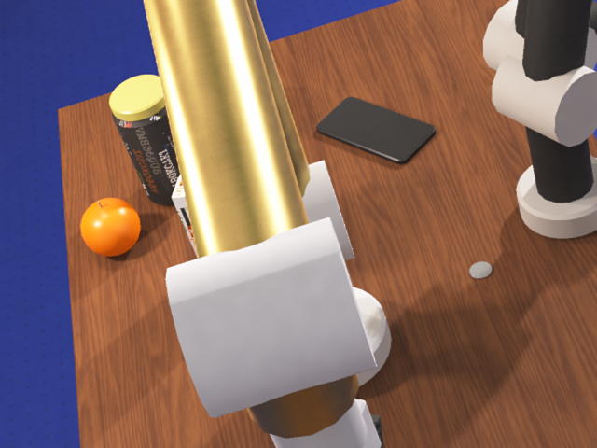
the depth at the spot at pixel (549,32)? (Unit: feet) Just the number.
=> 4.4
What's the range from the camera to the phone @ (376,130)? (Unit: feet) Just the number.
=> 5.5
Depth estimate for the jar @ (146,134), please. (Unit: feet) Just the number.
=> 5.2
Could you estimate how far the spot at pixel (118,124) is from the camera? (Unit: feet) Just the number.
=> 5.2
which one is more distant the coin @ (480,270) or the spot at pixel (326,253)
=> coin @ (480,270)
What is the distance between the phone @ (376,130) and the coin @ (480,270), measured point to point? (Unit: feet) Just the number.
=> 0.9
